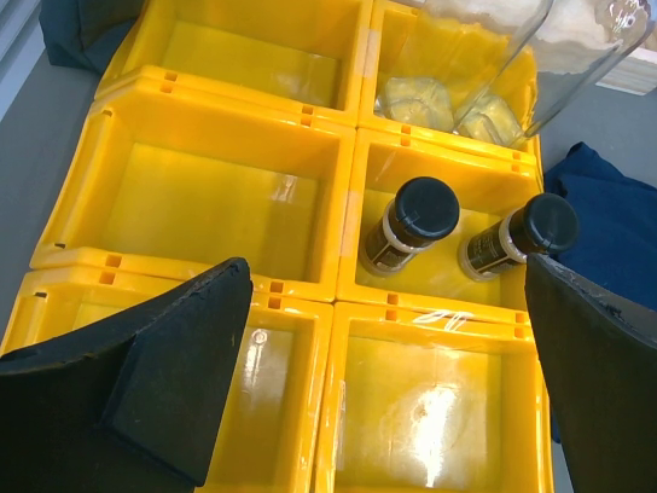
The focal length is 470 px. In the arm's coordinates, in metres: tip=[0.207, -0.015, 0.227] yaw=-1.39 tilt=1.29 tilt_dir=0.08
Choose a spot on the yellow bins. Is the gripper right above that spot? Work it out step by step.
Yellow bins: at (208, 193)
Going straight down, the gripper lands at: (314, 328)
Offset right in the picture ≈ -0.074 m
Offset up in the picture ≈ 0.106 m
Picture right, in the arm's axes = (cos(yaw), sin(yaw)) = (cos(-1.39), sin(-1.39)) = (0.180, -0.984)
Picture up, in the arm's axes = (-sin(yaw), cos(yaw)) = (0.984, 0.180)
Move = offset right × picture right + offset up × picture up = -0.074 × (0.180, -0.984) + 0.106 × (0.984, 0.180) = (0.091, 0.092) m
New position = tip + move = (0.207, -0.015) + (0.091, 0.092) = (0.298, 0.077) m
Length of the move = √(0.091² + 0.092²) = 0.129 m
Lined up (within 0.02 m)? 0.129 ≥ 0.02, so no
